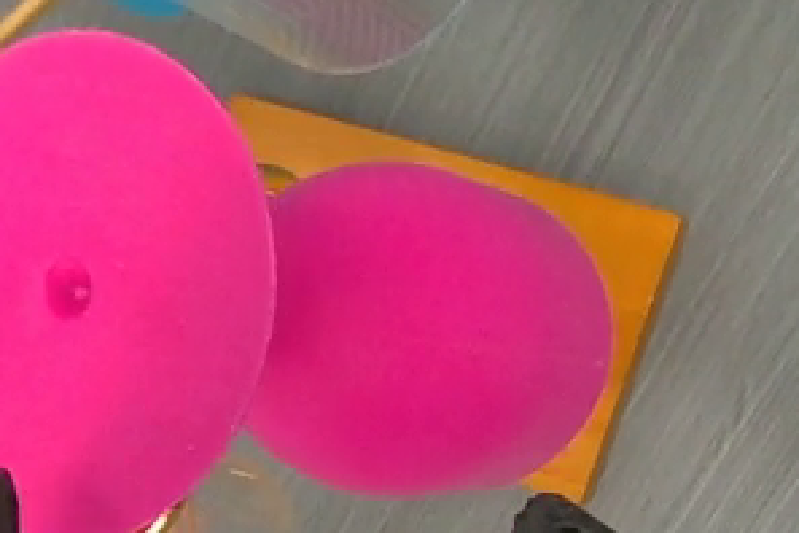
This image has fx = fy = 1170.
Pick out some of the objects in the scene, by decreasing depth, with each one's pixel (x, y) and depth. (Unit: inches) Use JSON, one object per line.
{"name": "orange square board", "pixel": [633, 246], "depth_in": 17.6}
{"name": "pink silicone cup", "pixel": [437, 332], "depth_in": 9.3}

